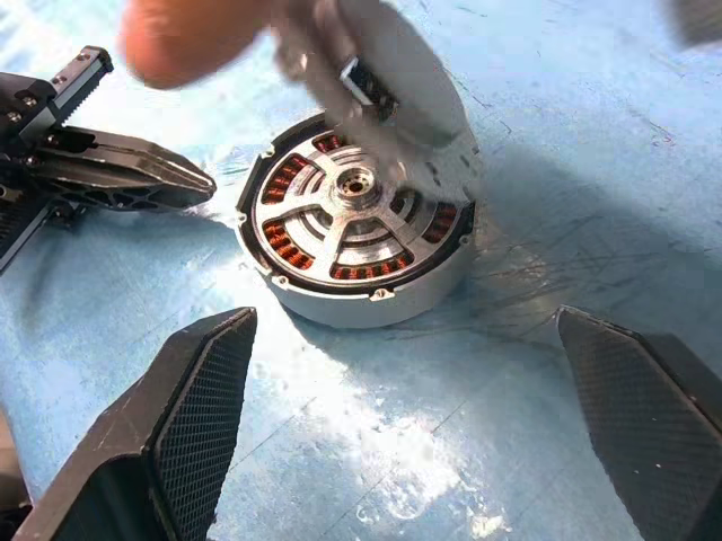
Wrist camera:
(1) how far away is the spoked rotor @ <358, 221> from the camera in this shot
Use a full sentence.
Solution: Measured from the camera, the spoked rotor @ <358, 221> is 166 mm away.
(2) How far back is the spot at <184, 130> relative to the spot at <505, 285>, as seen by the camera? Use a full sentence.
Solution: Seen from the camera, the spot at <184, 130> lies further off than the spot at <505, 285> by about 78 mm.
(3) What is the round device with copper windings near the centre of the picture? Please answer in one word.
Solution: Motor
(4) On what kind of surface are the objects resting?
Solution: A scuffed light blue surface
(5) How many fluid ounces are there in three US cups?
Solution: Three US cups are equal to 24 US fluid ounces.
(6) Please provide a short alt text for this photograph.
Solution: A grey cover is held above a round device with exposed copper coils, with gripper jaws in view.
